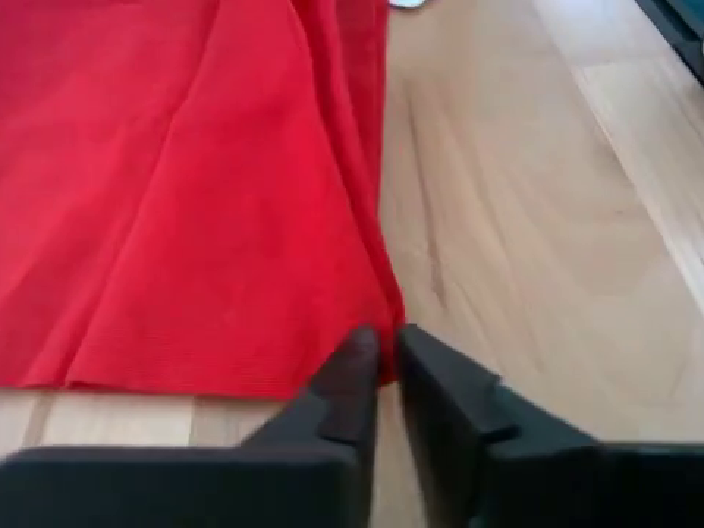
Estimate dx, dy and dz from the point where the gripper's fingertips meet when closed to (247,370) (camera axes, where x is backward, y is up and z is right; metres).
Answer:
(-0.020, -0.009, -0.036)

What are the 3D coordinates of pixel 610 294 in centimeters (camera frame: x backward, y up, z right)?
(-13.7, -0.9, 7.4)

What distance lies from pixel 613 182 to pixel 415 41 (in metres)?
0.112

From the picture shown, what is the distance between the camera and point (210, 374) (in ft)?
0.424

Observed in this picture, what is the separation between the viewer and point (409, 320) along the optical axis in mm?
137

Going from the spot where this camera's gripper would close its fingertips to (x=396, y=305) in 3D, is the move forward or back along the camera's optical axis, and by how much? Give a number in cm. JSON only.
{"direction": "forward", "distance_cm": 2.8}

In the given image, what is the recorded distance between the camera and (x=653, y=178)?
0.161 metres

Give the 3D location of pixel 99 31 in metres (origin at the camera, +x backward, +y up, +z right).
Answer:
(-0.230, 0.115, -0.125)

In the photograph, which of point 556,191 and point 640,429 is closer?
point 640,429

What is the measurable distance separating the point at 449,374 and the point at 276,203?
0.101 m

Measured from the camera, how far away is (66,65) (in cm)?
21.6

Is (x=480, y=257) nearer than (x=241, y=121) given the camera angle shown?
Yes

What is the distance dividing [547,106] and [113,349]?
0.578ft

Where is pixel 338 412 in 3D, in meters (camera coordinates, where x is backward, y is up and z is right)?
(-0.064, -0.020, -0.002)

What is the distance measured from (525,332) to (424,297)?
0.097 ft

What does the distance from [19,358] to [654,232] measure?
0.195 metres

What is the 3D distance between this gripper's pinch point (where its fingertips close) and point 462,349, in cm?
3.1

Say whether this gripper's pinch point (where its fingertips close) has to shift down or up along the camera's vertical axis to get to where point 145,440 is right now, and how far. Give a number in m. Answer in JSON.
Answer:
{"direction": "down", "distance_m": 0.026}

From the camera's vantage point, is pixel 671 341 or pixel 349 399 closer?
pixel 349 399

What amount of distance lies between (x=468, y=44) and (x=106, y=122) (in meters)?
0.160

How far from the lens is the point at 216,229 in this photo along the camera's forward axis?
15.6cm

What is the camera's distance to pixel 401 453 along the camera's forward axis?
11.6 cm

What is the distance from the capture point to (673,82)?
7.44 inches

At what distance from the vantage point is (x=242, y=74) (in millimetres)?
199

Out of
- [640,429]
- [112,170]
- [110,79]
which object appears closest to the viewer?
[640,429]

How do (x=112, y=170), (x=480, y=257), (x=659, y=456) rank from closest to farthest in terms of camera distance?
(x=659, y=456), (x=480, y=257), (x=112, y=170)

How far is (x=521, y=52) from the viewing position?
0.209 metres
